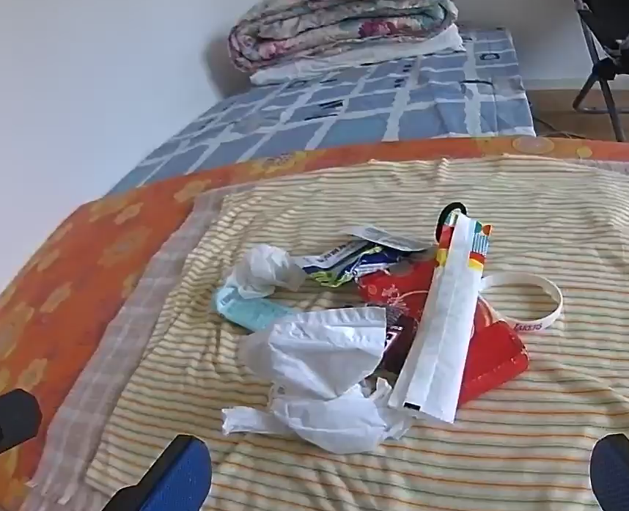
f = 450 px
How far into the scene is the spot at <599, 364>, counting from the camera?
The depth is 10.5in.
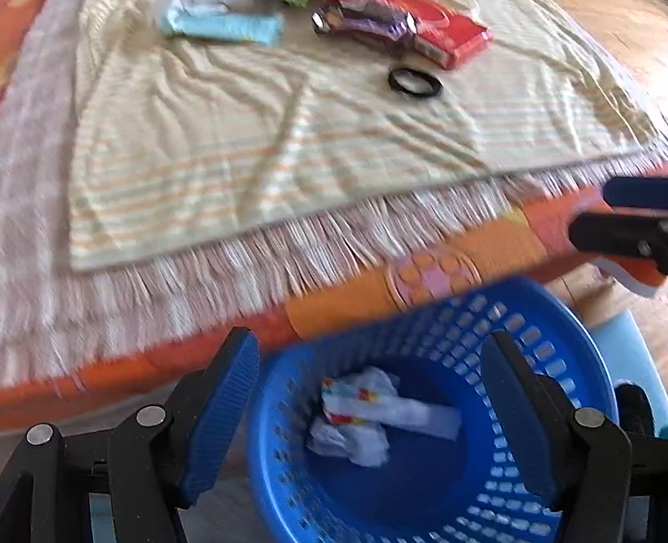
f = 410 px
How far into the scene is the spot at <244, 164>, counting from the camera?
The depth is 9.1in.
